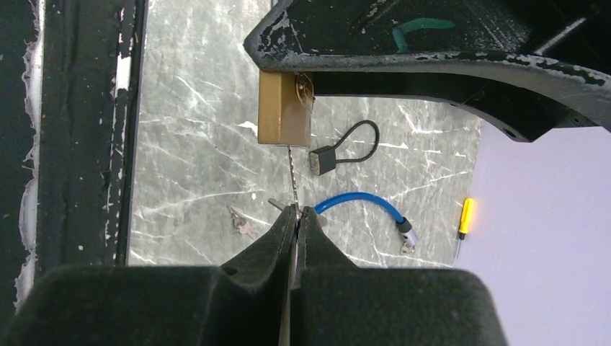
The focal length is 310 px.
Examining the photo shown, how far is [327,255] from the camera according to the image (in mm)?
85

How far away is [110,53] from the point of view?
27.3 centimetres

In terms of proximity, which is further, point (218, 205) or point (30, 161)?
point (218, 205)

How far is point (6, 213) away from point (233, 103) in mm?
218

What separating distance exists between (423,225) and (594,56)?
608 millimetres

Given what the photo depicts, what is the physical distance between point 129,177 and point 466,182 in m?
0.688

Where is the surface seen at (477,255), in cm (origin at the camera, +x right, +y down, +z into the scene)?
(38.8, 19.6, 72.4)

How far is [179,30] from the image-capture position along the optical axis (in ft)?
0.994

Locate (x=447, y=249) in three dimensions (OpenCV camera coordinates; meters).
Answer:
(0.322, 0.183, 0.734)

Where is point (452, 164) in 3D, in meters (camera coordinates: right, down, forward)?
(0.305, -0.015, 0.671)

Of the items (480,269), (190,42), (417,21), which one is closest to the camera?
(417,21)

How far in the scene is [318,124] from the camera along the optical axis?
0.429 m

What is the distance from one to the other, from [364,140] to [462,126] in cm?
30.1

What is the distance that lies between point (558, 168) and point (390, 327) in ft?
2.477

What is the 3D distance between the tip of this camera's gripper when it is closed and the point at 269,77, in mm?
65

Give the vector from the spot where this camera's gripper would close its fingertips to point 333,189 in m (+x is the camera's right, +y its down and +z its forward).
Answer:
(0.040, 0.009, 0.322)

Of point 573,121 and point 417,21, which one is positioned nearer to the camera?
point 417,21

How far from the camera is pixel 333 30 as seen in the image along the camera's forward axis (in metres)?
0.099

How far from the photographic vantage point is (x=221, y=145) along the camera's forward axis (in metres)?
0.352

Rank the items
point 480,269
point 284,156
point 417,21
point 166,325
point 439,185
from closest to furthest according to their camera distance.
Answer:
point 166,325
point 417,21
point 284,156
point 439,185
point 480,269

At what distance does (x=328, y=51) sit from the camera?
10.0 cm

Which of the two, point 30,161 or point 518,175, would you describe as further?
point 518,175

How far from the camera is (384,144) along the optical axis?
52.2cm

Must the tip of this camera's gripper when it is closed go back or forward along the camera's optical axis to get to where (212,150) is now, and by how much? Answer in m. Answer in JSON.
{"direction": "forward", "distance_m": 0.197}

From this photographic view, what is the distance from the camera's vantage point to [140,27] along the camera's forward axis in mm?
283

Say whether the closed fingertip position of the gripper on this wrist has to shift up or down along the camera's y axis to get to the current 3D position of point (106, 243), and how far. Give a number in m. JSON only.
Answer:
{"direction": "down", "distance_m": 0.051}

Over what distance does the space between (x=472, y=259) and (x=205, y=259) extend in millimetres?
633
